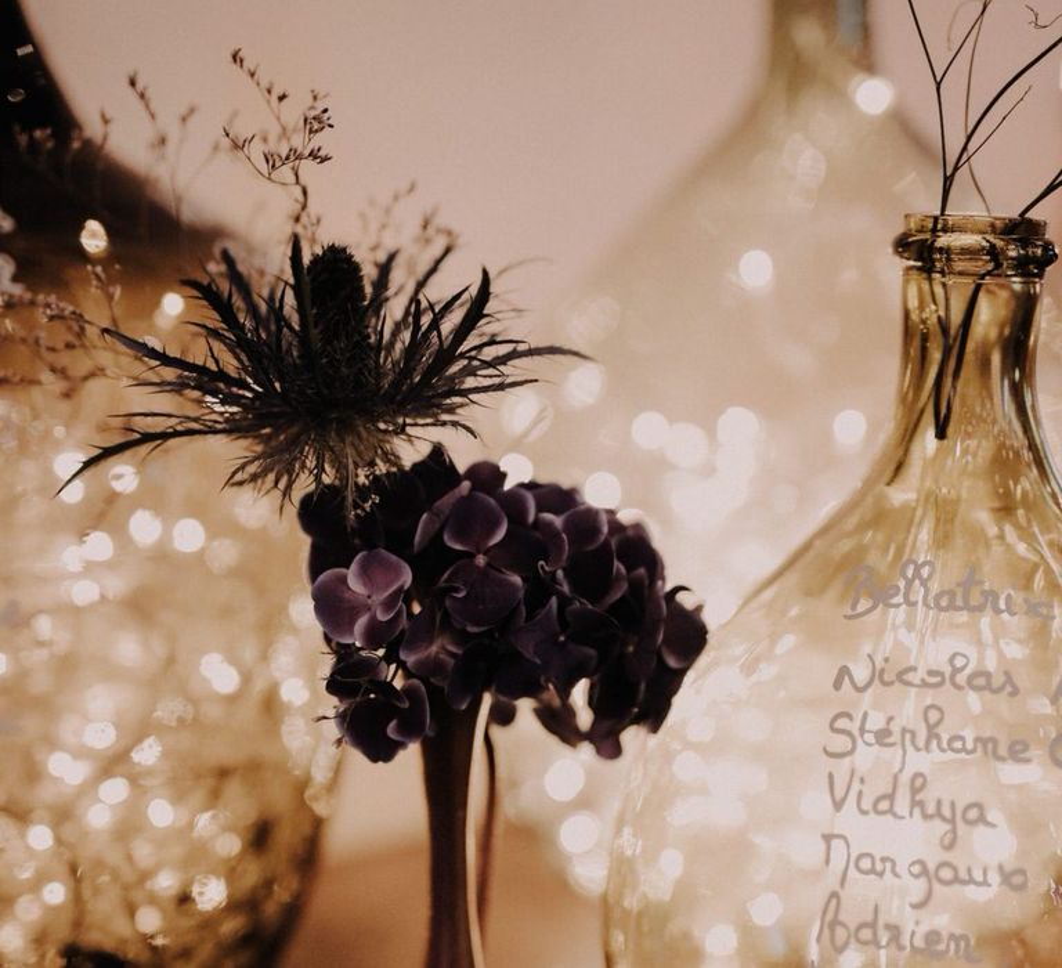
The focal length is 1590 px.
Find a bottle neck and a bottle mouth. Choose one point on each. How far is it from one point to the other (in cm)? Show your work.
Bottle neck: at (970, 360), depth ≈ 45.9 cm
Bottle mouth: at (976, 245), depth ≈ 44.4 cm
Difference in the image plane ≈ 3.1 cm
Depth difference = 45.9 - 44.4 = 1.5 cm
Total distance = sqrt(difference in the image plane^2 + depth difference^2) = sqrt(3.1^2 + 1.5^2) = 3.4 cm
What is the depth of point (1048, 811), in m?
0.432
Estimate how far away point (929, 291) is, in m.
0.458
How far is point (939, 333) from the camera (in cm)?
46.1
